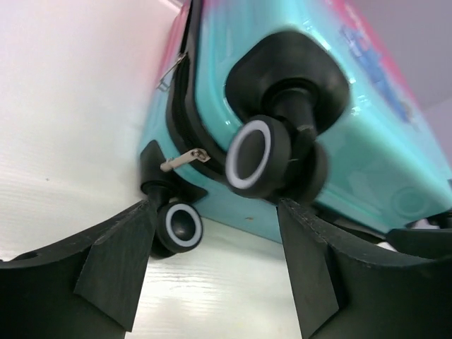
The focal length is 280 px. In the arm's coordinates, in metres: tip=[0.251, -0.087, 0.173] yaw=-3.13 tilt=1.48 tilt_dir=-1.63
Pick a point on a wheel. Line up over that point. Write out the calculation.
Wheel: at (258, 157)
Spot straight below the gripper: (111, 266)
Error right in the picture ≈ 0.022 m
Error up in the picture ≈ 0.035 m
Picture right, in the arm's axes = (cos(yaw), sin(yaw)) = (cos(-3.13), sin(-3.13)) = (-1.000, -0.012)
Picture up, in the arm's axes = (-sin(yaw), cos(yaw)) = (0.012, -1.000)
Move = error right × picture right + error up × picture up = 0.022 × (-1.000, -0.012) + 0.035 × (0.012, -1.000) = (-0.022, -0.035) m
Goal = tip + move = (0.251, -0.087) + (-0.022, -0.035) = (0.229, -0.122) m
Distance to move = √((-0.022)² + (-0.035)²) = 0.041 m
Lined up to begin with (within 0.02 m)? 0.041 ≥ 0.02, so no
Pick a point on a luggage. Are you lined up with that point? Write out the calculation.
Luggage: at (281, 99)
Spot straight below the gripper: (111, 266)
Error right in the picture ≈ 0.032 m
Error up in the picture ≈ 0.077 m
Picture right, in the arm's axes = (cos(yaw), sin(yaw)) = (cos(-3.13), sin(-3.13)) = (-1.000, -0.012)
Picture up, in the arm's axes = (-sin(yaw), cos(yaw)) = (0.012, -1.000)
Move = error right × picture right + error up × picture up = 0.032 × (-1.000, -0.012) + 0.077 × (0.012, -1.000) = (-0.031, -0.077) m
Goal = tip + move = (0.251, -0.087) + (-0.031, -0.077) = (0.220, -0.164) m
Distance to move = √((-0.031)² + (-0.077)²) = 0.083 m
Lined up (within 0.02 m)? 0.083 ≥ 0.02, so no
